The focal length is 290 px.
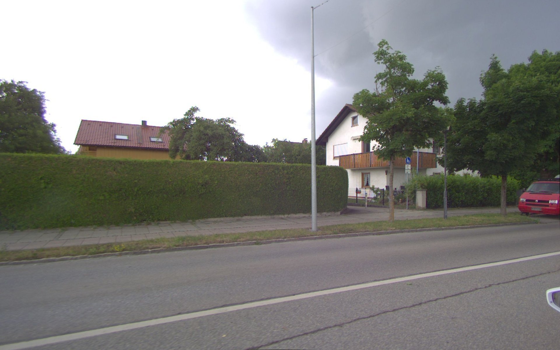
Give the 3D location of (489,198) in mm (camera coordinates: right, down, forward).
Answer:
(14830, 1463, 20549)

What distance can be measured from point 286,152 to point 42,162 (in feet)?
101

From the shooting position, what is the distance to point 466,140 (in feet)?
42.5

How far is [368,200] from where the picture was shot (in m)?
21.6

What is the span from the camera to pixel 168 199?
31.4 ft

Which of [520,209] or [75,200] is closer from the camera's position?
[75,200]

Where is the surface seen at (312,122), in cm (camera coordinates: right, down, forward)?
(98, -172, 935)

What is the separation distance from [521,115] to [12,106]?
2195cm

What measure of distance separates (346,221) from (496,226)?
5.69 metres

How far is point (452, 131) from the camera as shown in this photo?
1345 cm

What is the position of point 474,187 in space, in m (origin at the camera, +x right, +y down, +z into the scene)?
(13.03, 0.67, 19.50)

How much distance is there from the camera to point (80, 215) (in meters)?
8.58

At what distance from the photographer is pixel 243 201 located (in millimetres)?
11173

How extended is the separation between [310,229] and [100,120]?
1210 inches

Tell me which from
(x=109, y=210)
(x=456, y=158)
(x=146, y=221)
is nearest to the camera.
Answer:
(x=109, y=210)

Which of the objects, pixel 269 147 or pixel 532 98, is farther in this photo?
pixel 269 147

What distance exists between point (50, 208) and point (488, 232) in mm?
13553

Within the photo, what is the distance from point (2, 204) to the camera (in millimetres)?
7722

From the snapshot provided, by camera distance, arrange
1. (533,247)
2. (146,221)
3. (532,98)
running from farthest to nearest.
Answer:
(532,98), (146,221), (533,247)

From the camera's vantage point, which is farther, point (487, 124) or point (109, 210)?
point (487, 124)

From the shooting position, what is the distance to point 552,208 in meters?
14.4

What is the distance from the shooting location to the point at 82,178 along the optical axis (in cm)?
835

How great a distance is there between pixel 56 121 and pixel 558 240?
70.0 ft
